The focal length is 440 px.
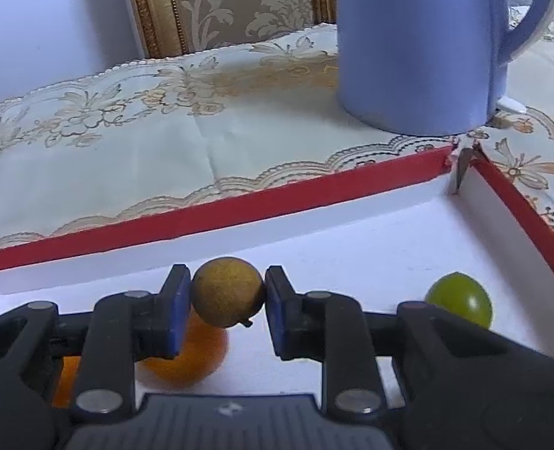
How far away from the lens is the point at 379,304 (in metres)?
0.219

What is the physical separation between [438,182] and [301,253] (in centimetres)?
9.7

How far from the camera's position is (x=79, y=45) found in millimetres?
734

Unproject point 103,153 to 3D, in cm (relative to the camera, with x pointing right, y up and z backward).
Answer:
(-15.0, 6.0, -35.9)

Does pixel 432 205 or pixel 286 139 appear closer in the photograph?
pixel 432 205

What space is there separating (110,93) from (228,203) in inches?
11.75

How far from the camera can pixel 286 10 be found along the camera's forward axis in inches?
31.22

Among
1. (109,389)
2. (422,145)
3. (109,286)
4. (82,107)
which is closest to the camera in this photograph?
(109,389)

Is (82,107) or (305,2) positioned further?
(305,2)

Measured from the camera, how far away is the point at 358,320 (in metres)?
0.093

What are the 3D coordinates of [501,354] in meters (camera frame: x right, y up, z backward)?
(0.043, -0.026, -0.074)

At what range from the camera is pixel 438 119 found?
0.320 meters

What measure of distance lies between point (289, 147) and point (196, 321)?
19.0 cm

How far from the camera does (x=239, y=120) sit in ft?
1.227

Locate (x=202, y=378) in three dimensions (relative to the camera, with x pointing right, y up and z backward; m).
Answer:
(-0.032, -0.071, -0.191)

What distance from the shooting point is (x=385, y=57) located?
0.307m

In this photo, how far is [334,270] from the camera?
0.779ft

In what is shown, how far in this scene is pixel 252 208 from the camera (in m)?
0.245

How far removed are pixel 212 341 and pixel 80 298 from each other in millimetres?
99

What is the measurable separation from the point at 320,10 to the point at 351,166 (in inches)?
25.00

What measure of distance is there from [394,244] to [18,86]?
0.790 metres

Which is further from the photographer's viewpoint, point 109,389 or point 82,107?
point 82,107

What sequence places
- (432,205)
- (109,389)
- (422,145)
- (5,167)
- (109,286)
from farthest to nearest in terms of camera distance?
(5,167)
(422,145)
(432,205)
(109,286)
(109,389)
